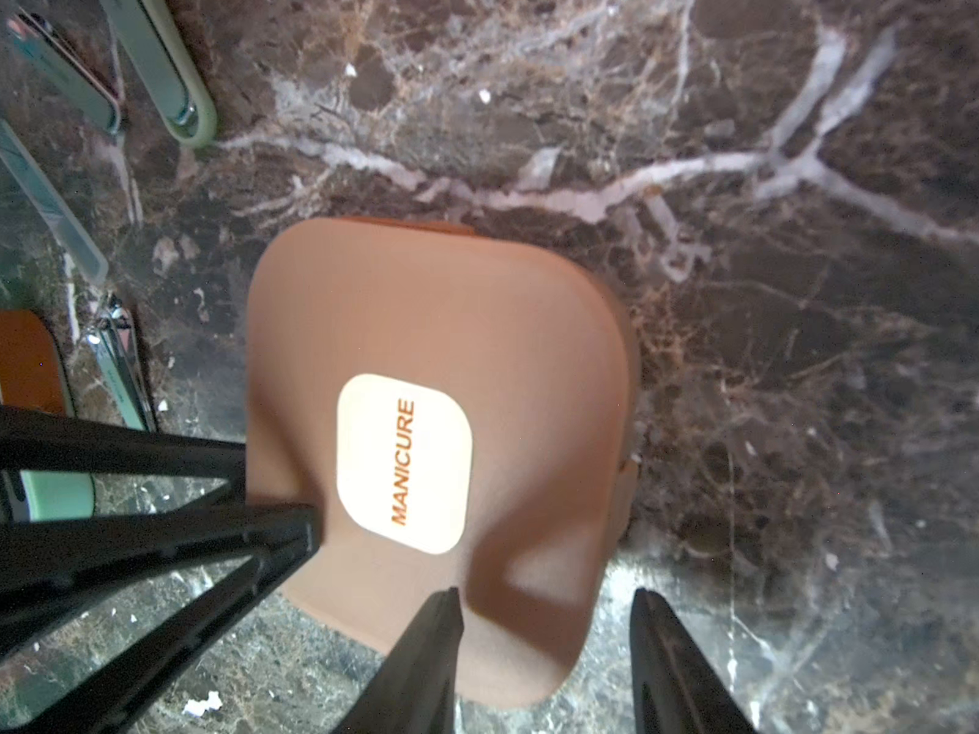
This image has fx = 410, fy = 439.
### The slim grey nail file near (89,266) is on the left or the right of the end effector?
left

### How far does the camera sit from the brown rounded-square plastic case near (480,319)?
~3.5 inches

### how far is the cream rounded label near (402,426) off the gripper line vertically in the hand cam
up 1.3 inches

### What is the depth gap between the gripper fingertips and the slim grey nail file near (89,266), along the approach direction only?
~4.6 inches

### Depth of the cream rounded label near (402,426) from the viewer?
~4.0 inches

### Which way is the brown rounded-square plastic case near (480,319) from the fingertips, left or right, and how far?
left 0.6 inches

### As viewed from the wrist camera, by how much is the brown rounded-square plastic case near (480,319) above or below the gripper's line?
up 2.3 inches

### how much up/down does the arm need to go, in the gripper's frame, to face the slim grey nail file near (89,266) straight on
up 1.9 inches

